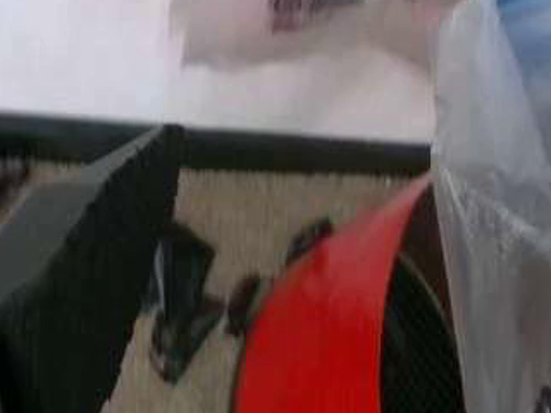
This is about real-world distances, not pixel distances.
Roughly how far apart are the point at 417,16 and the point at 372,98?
138 mm

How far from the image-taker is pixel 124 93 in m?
0.455

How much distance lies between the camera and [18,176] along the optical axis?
1.624 feet

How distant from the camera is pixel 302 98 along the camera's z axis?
49.3 centimetres

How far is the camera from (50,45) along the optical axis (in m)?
0.398

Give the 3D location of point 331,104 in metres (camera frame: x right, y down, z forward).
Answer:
(0.052, -0.070, 0.505)

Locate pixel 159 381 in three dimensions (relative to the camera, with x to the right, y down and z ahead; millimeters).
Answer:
(-94, 108, 492)

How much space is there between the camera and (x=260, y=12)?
328 millimetres

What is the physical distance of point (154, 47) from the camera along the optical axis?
415mm

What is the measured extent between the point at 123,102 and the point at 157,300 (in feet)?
0.430

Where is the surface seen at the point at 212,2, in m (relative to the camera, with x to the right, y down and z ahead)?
(-0.034, -0.085, 0.311)

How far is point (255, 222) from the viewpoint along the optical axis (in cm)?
56.0

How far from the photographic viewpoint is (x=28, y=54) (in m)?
0.403

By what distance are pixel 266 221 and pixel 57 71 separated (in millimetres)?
222

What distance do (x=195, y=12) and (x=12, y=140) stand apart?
0.237m

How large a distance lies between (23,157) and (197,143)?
14.1cm

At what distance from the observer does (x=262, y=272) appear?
1.800 feet

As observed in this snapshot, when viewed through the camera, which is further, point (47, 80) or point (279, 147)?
point (279, 147)

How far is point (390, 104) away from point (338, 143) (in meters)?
0.071
